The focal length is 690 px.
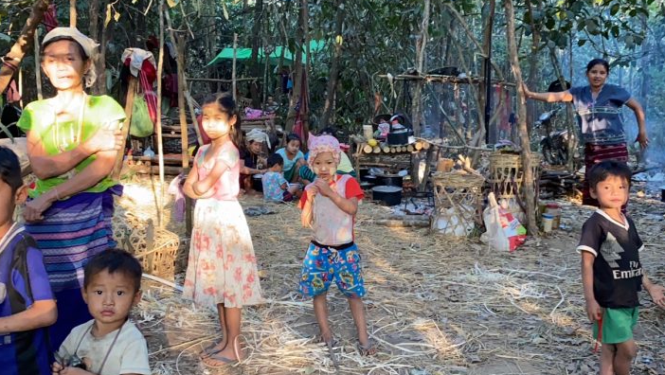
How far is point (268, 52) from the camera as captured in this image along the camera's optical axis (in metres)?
14.1

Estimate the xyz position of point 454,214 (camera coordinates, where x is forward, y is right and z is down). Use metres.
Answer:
(7.16, 1.27, 0.28)

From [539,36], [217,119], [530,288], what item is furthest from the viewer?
[539,36]

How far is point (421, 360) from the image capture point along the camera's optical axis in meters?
4.01

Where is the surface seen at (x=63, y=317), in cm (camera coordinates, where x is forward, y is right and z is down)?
(286, -112, 54)

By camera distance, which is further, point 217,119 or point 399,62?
point 399,62

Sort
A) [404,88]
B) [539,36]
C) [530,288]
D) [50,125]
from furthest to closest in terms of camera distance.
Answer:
[404,88] > [539,36] > [530,288] > [50,125]

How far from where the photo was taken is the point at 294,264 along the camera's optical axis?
6.20 metres

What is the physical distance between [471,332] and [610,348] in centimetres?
120

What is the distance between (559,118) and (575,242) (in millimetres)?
7646

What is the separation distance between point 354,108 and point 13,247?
1332cm

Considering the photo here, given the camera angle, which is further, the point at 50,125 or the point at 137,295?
the point at 50,125

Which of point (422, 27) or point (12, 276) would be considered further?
point (422, 27)

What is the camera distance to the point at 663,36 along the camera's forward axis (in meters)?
15.4

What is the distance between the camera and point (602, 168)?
327 cm

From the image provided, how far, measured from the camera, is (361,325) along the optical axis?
13.4 ft

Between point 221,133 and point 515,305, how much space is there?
2.63 metres

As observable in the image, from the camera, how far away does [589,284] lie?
3.24 meters

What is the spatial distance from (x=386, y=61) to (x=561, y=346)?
36.2 ft

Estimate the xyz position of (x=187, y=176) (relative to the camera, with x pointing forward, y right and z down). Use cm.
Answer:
(403, -85, -6)

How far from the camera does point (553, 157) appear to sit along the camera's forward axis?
10.6 m

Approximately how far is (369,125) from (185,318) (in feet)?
19.3

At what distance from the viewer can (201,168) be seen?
373 centimetres
